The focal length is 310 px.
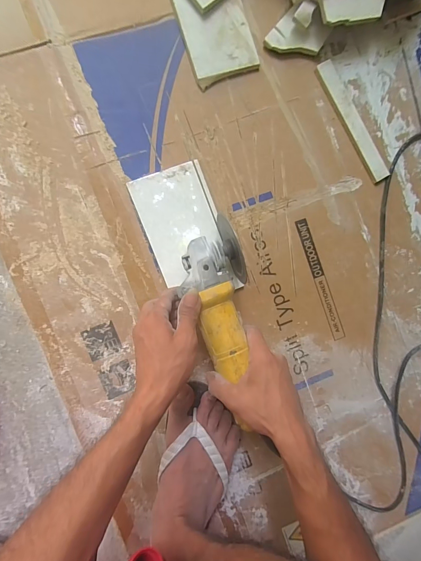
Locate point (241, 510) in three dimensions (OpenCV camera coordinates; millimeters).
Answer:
(50, 365, 476)

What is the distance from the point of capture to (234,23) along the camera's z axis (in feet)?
1.513

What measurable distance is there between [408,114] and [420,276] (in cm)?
26.3

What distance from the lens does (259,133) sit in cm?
48.0

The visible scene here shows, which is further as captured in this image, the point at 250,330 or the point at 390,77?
the point at 390,77

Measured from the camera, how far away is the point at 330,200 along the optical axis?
49.0 cm

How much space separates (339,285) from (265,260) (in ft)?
0.423

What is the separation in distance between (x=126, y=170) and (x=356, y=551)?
0.533 metres

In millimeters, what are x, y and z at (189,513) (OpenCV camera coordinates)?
(-28, 307, 398)

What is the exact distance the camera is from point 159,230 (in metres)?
0.453

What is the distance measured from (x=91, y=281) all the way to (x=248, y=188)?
0.272 meters

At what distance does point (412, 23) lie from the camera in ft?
1.634

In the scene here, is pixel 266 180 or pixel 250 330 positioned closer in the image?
pixel 250 330

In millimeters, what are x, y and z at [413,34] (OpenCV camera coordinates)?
(323, -392, 499)

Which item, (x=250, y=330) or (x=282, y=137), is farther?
(x=282, y=137)

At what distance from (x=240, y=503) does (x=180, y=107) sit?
24.23 inches

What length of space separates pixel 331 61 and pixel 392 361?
48.5 cm

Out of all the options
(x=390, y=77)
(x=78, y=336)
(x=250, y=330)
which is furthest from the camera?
(x=390, y=77)

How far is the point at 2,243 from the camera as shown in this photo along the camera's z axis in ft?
1.440

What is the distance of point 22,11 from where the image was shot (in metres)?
0.436

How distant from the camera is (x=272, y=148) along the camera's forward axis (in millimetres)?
483

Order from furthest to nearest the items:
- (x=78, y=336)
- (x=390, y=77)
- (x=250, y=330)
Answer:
(x=390, y=77), (x=78, y=336), (x=250, y=330)

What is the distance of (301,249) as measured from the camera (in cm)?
48.7
